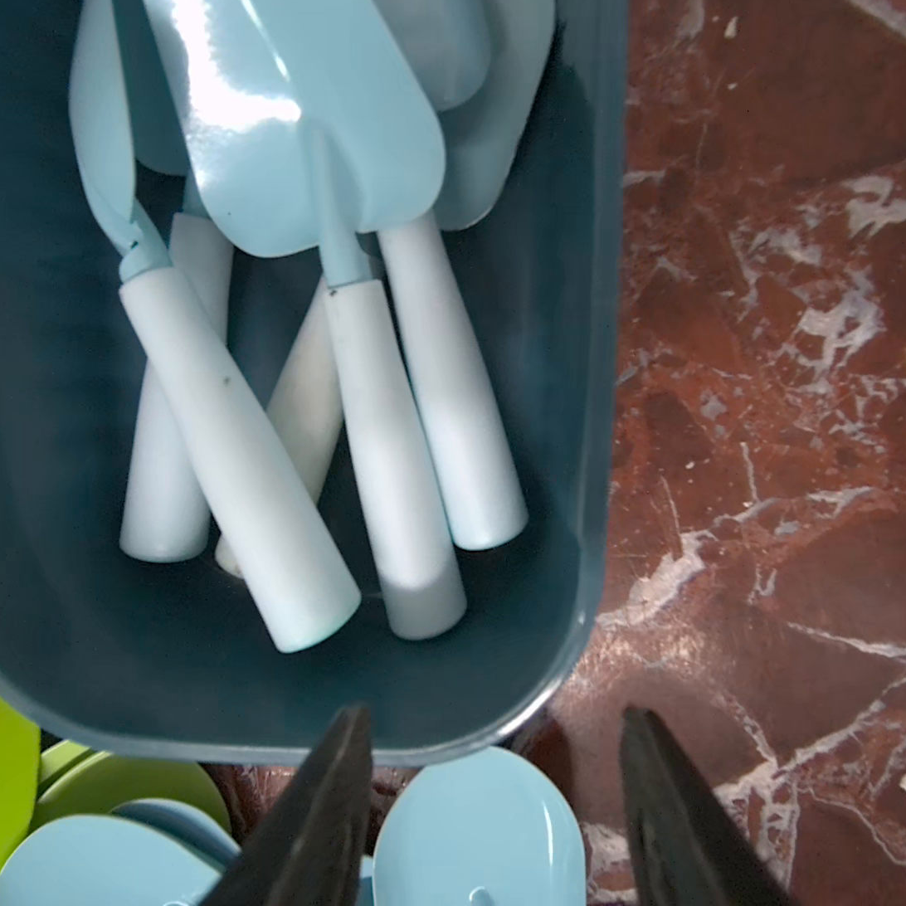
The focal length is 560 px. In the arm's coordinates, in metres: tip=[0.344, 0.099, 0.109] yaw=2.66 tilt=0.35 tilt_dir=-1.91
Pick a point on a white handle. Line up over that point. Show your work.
White handle: at (485, 506)
Where the gripper would land: (512, 541)
Error right in the image ≈ -0.009 m
Error up in the image ≈ 0.015 m
Image right, in the arm's axes = (cos(yaw), sin(yaw)) = (cos(2.66), sin(2.66)) = (-0.886, 0.463)
Image up, in the arm's axes = (-sin(yaw), cos(yaw)) = (-0.463, -0.886)
Move = error right * image right + error up * image up = -0.009 * (-0.886, 0.463) + 0.015 * (-0.463, -0.886) = (0.001, -0.017) m
New position = tip + move = (0.344, 0.099) + (0.001, -0.017) = (0.345, 0.082) m
Distance to move = sqrt(0.001^2 + (-0.017)^2) = 0.017 m
Lined up to begin with (within 0.02 m)? 0.017 < 0.02, so yes
